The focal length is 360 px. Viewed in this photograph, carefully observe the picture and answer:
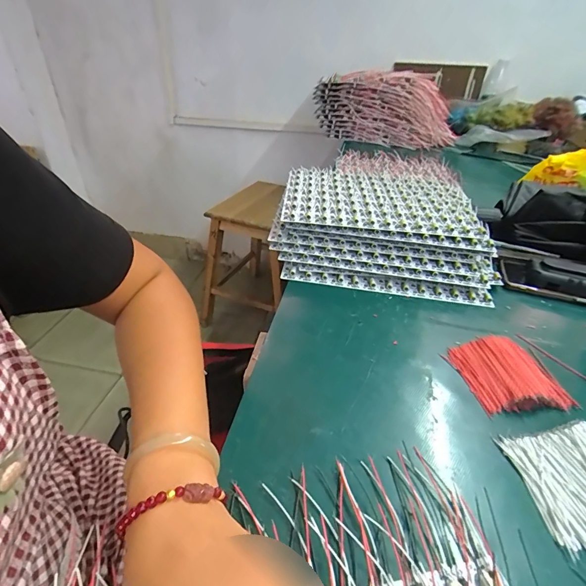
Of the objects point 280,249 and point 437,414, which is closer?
point 437,414

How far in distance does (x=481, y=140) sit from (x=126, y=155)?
1426 mm

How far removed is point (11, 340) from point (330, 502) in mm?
241

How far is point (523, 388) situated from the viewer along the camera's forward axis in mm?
355

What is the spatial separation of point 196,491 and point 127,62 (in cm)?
169.9

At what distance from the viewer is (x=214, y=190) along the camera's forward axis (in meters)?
1.678

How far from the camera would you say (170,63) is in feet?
4.574

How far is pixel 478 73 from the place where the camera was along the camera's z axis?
115.9cm

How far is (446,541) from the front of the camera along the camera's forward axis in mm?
258

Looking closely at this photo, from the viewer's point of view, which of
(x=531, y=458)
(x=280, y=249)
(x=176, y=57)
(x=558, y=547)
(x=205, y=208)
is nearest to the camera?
(x=558, y=547)

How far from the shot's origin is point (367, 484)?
0.285 meters

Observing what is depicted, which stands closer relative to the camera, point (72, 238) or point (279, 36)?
point (72, 238)

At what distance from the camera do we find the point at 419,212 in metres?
0.558

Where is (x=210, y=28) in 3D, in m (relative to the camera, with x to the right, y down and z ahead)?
(-0.292, -0.934, 1.286)

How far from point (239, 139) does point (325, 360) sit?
52.65 inches

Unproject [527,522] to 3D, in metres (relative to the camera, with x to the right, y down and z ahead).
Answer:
(0.174, 0.171, 0.270)

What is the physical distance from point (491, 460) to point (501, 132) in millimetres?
991

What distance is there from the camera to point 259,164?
1506 mm

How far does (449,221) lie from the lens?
0.535 m

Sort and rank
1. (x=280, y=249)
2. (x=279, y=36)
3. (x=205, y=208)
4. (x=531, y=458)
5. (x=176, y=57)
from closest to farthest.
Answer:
1. (x=531, y=458)
2. (x=280, y=249)
3. (x=279, y=36)
4. (x=176, y=57)
5. (x=205, y=208)

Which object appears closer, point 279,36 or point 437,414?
point 437,414

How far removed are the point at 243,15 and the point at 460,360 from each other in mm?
1340

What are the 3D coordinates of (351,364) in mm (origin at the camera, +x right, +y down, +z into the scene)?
(63, 77, 389)
